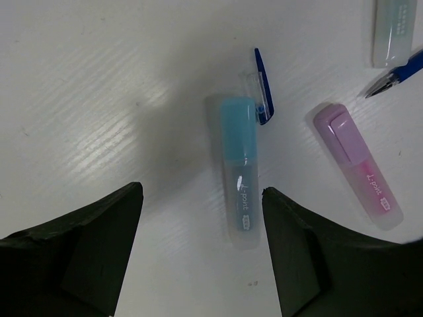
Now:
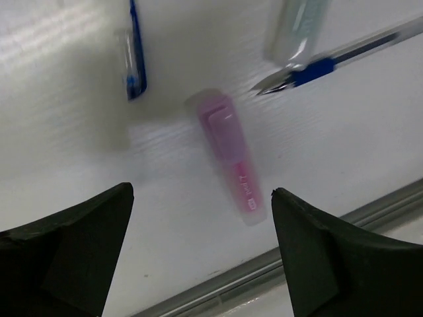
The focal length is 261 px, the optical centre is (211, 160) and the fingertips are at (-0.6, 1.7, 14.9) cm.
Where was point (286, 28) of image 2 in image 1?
[380, 36]
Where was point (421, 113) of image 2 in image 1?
out of view
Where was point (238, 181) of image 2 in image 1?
[366, 180]
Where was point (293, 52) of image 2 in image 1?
[392, 52]
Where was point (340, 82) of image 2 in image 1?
out of view
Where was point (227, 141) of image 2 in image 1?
[349, 143]
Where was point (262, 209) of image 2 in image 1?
[398, 209]
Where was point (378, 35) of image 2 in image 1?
out of view
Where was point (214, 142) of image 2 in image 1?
[337, 147]
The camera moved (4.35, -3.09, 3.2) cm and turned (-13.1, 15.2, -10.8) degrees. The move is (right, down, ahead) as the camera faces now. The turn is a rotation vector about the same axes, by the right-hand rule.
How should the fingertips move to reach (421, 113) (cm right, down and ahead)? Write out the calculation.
Same point in image 1: out of view, so can't triangulate
Depth ≈ 22.4 cm
Right of the camera ≈ 18.3 cm
Down from the camera ≈ -4.1 cm
Offset = (right, down, depth) - fingertips = (18.3, -4.1, 22.4) - (-0.6, 1.7, 14.9) = (18.9, -5.8, 7.5) cm
Between the fingers? no
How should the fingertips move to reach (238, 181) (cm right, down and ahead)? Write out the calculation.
Same point in image 1: (366, 180)
Lens distortion: small
Corrected for the turn = (366, 180) rotated by (13.1, -15.2, 10.8) degrees = (283, 141)
Parallax in x = 283 - 238 = 45 px
Pixels from centre = 283 - 211 = 72 px
Depth = (focal length × move right - pixels from centre × move ahead) / parallax = (261 × 4.35 - 72 × 3.2) / 45 = (1135.35 - 230.4) / 45 = 904.95 / 45 = 20.1 cm
Right of the camera = (x - centre x) × depth / focal length = (238 - 211) × 20.1 / 261 = 2.1 cm
Down from the camera = (y - centre y) × depth / focal length = (181 - 160) × 20.1 / 261 = 1.6 cm
Offset = (right, down, depth) - fingertips = (2.1, 1.6, 20.1) - (-0.6, 1.7, 14.9) = (2.7, -0.1, 5.2) cm
Between the fingers? no
